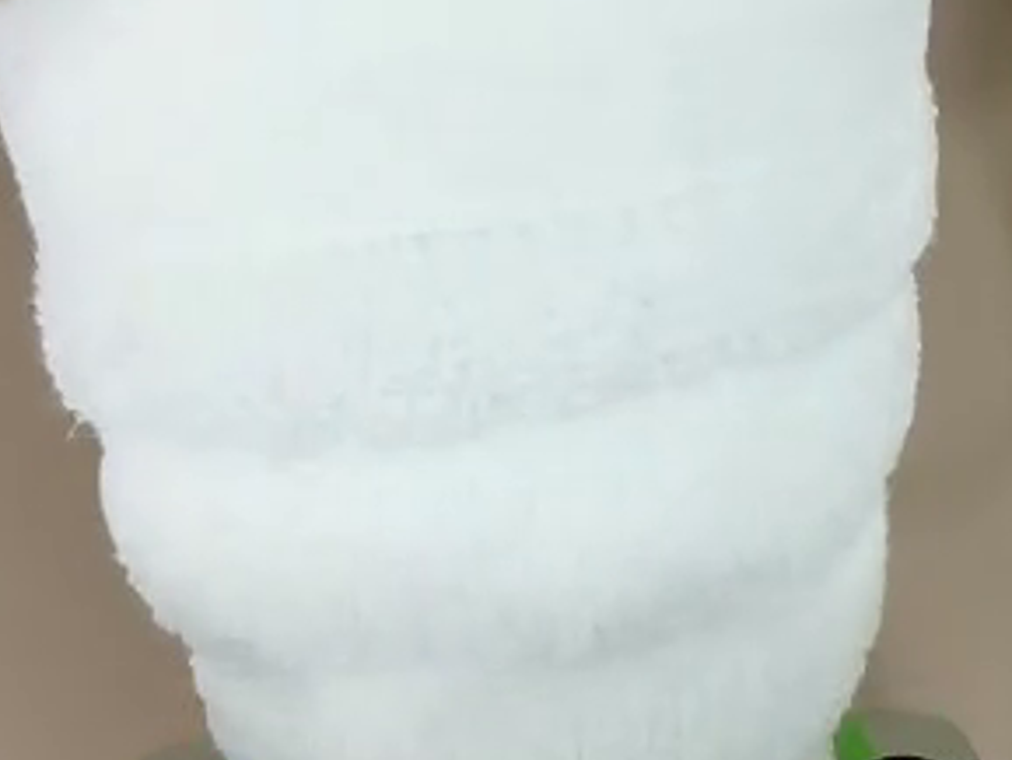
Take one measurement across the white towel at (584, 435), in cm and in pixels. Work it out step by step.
Real size ≈ 6.4 cm
Endpoints: (111, 537), (916, 365)
Size in pixels = √((916 − 111)² + (537 − 365)²) = 823 px
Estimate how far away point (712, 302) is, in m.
0.081
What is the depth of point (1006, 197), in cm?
17.1
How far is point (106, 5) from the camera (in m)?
0.075
